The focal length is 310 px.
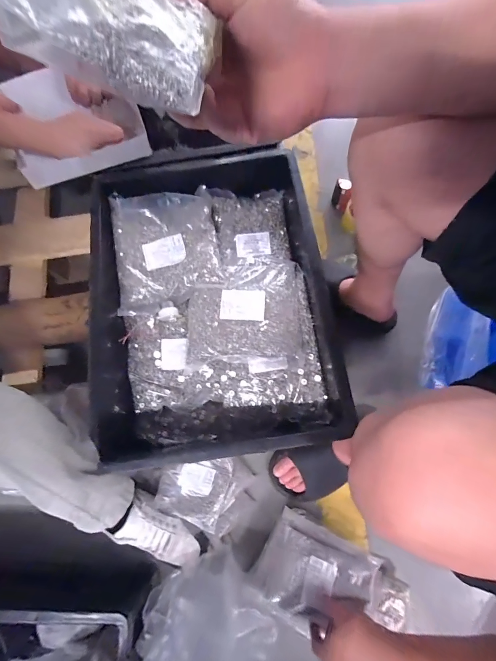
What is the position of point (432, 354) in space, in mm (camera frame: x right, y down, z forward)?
(417, 54, 694)

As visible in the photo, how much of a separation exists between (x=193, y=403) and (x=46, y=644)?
0.503 meters

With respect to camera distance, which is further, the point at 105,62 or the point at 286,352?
the point at 286,352

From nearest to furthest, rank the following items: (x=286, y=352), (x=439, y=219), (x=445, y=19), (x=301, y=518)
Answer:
(x=445, y=19)
(x=439, y=219)
(x=286, y=352)
(x=301, y=518)

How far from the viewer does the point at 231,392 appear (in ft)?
1.595

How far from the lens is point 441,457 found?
0.226m

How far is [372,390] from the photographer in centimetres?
68.0

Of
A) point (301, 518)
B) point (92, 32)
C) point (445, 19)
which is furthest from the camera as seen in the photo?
point (301, 518)

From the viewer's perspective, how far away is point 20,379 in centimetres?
61.1

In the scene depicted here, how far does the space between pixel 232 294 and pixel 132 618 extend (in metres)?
0.550

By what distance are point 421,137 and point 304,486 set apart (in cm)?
60.3

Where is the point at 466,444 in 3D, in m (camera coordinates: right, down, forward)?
(0.160, 0.083, 0.225)

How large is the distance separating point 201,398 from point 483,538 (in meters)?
0.375

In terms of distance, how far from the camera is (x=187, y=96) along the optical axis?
15.2 centimetres

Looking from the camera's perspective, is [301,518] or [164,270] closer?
[164,270]

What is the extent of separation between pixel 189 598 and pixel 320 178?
96.2cm

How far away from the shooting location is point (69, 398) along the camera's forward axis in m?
0.521

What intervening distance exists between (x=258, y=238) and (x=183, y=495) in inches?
20.91

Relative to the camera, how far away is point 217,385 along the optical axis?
50.0 cm

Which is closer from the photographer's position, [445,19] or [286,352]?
[445,19]

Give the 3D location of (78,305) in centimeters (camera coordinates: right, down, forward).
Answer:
(-35.0, -5.2, 63.3)

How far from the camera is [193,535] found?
60.7 centimetres

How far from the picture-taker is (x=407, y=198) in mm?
340
